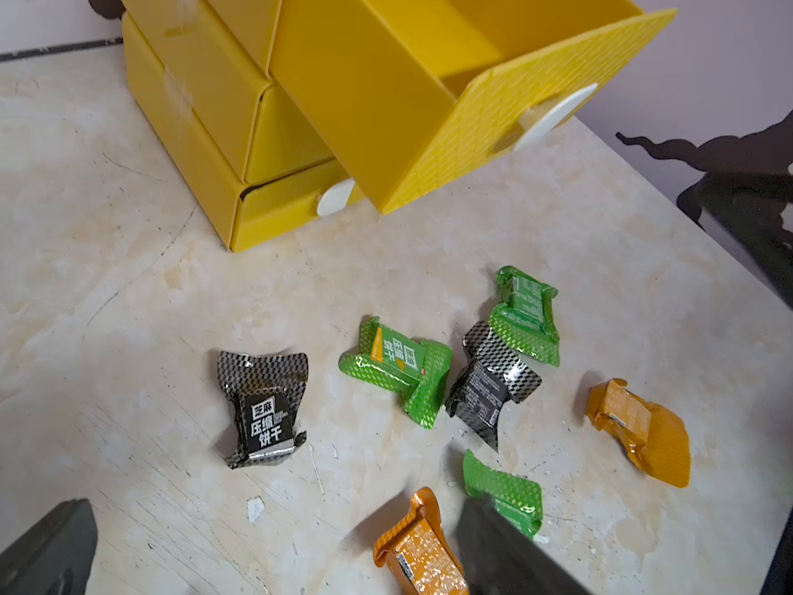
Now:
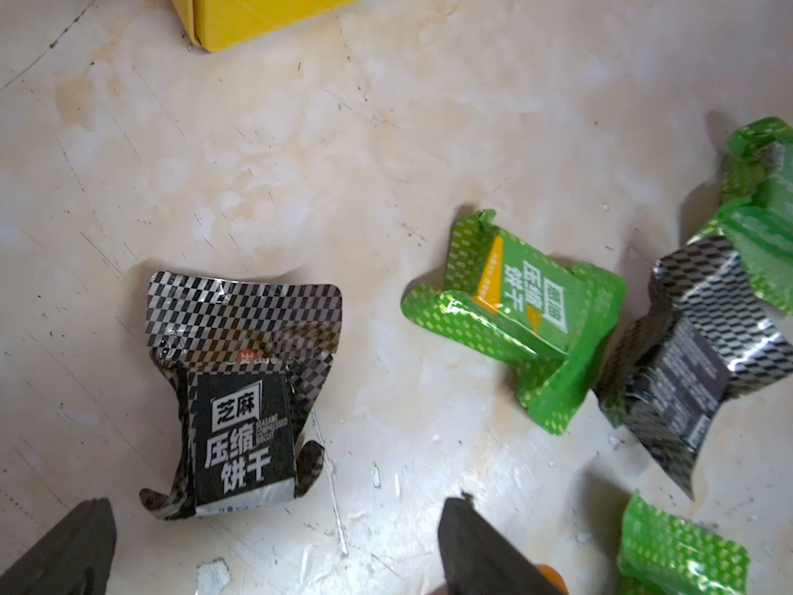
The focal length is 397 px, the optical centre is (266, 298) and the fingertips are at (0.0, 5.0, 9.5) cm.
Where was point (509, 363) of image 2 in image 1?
[397, 392]
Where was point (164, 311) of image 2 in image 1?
[224, 369]
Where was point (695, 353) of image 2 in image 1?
[486, 378]
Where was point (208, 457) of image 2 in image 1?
[252, 431]
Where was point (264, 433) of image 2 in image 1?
[277, 419]
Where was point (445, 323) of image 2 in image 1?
[361, 372]
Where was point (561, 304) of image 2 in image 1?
[413, 357]
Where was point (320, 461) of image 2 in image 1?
[305, 441]
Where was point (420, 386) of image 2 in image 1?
[352, 405]
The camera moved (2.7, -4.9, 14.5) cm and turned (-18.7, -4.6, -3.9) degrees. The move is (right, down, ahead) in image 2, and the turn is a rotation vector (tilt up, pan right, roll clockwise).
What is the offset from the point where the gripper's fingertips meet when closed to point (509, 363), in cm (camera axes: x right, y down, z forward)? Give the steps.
Same point in image 1: (397, 392)
Lens distortion: small
Corrected for the turn = (397, 392) rotated by (18.7, 4.6, 3.9) degrees = (427, 271)
Parallax in y = 271 − 363 = -92 px
Pixels from centre = 271 − 298 = -27 px
Depth = (focal length × move down − pixels from centre × move ahead) ÷ parallax = (397 × (-4.9) − (-27) × 14.5) ÷ (-92) = (-1945.3 − (-391.5)) ÷ (-92) = -1553.8 ÷ (-92) = 16.9 cm
Right of the camera ≈ 10.3 cm
Down from the camera ≈ 2.6 cm
Offset = (right, down, depth) − fingertips = (10.3, 2.6, 16.9) − (0.0, 5.0, 9.5) = (10.3, -2.4, 7.4) cm
Between the fingers? no
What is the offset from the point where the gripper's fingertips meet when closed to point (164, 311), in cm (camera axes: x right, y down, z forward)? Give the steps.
Same point in image 1: (224, 369)
Lens distortion: small
Corrected for the turn = (224, 369) rotated by (18.7, 4.6, 3.9) degrees = (256, 236)
Parallax in x = 256 − 164 = 92 px
Pixels from centre = 256 − 266 = -10 px
Depth = (focal length × move right − pixels from centre × move ahead) ÷ parallax = (397 × 2.7 − (-10) × 14.5) ÷ 92 = (1071.9 − (-145)) ÷ 92 = 1216.9 ÷ 92 = 13.2 cm
Right of the camera = (x − centre x) × depth ÷ focal length = (164 − 266) × 13.2 ÷ 397 = -3.4 cm
Down from the camera = (y − centre y) × depth ÷ focal length = (311 − 298) × 13.2 ÷ 397 = 0.4 cm
Offset = (right, down, depth) − fingertips = (-3.4, 0.4, 13.2) − (0.0, 5.0, 9.5) = (-3.4, -4.6, 3.7) cm
Between the fingers? no
